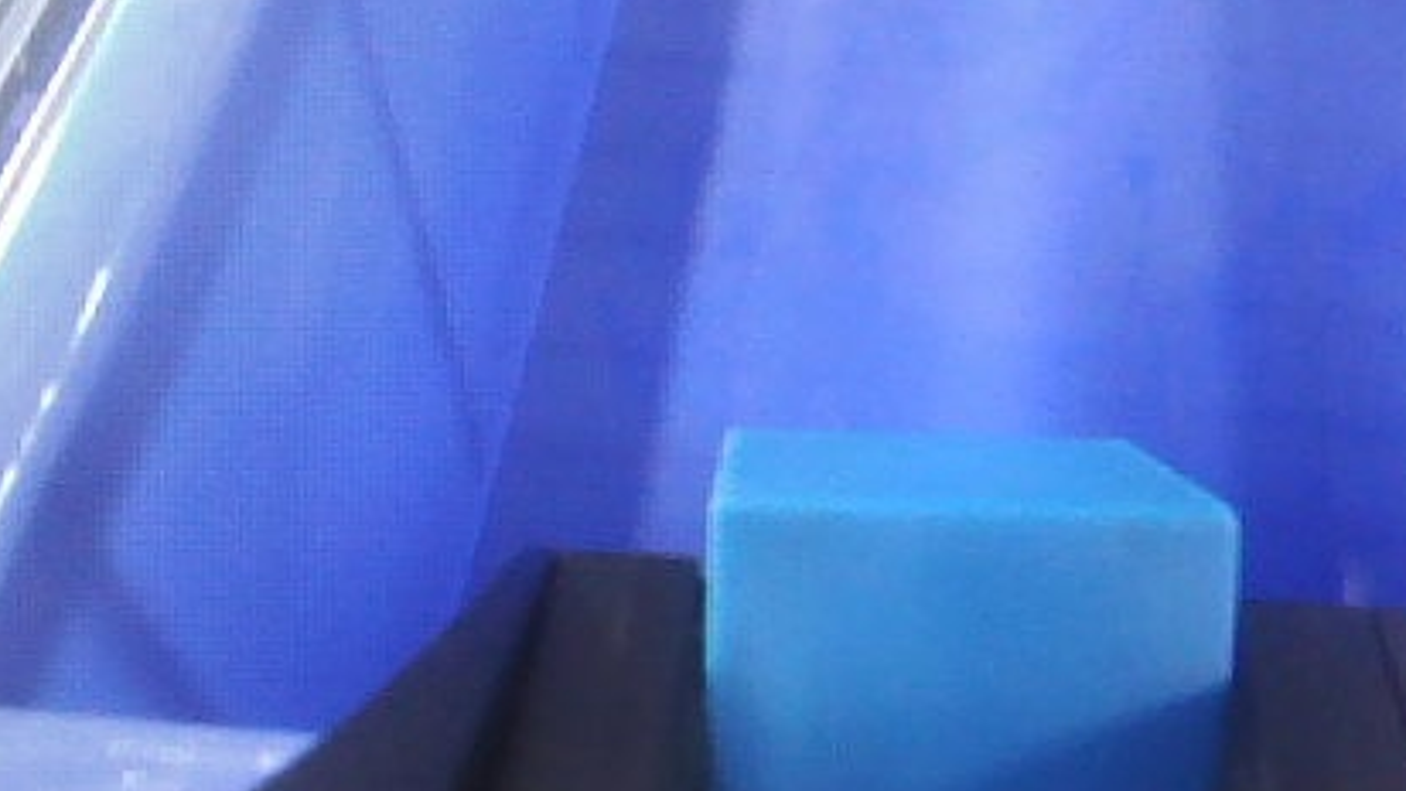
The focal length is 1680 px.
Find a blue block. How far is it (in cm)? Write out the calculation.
Pixel: (970, 635)
Opposite edges: (714, 726), (1220, 726)
Size in pixels = 1220 - 714 = 506 px
True size ~ 3.0 cm
Depth = focal length * true size / size in pixels = 1680 * 3.0 / 506 = 10.0 cm
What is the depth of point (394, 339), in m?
0.288
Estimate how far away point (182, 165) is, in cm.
20.4
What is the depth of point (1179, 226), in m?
0.427
